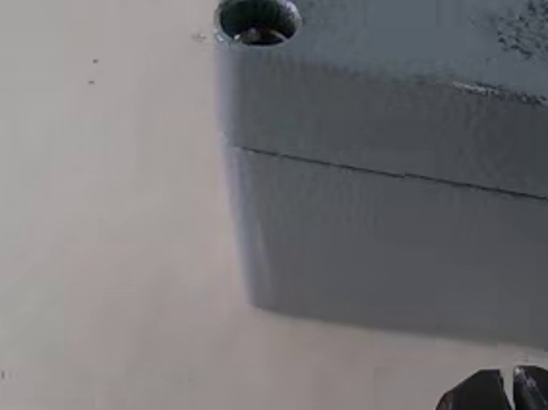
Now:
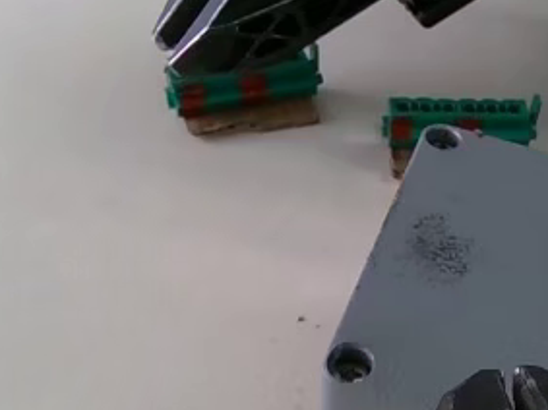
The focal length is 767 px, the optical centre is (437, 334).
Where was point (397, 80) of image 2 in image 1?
out of view
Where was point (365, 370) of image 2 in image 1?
moved
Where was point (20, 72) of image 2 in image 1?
out of view
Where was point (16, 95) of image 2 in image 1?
out of view
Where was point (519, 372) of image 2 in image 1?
on the gripper
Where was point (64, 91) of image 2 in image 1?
out of view
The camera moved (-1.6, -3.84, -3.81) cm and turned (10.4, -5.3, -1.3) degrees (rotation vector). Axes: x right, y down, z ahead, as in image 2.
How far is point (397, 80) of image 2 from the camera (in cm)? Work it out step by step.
In image 1: out of view, so can't triangulate
Depth ≈ 26.7 cm
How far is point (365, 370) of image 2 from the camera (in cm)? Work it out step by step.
In image 1: it moved, so can't triangulate
Depth ≈ 13.6 cm
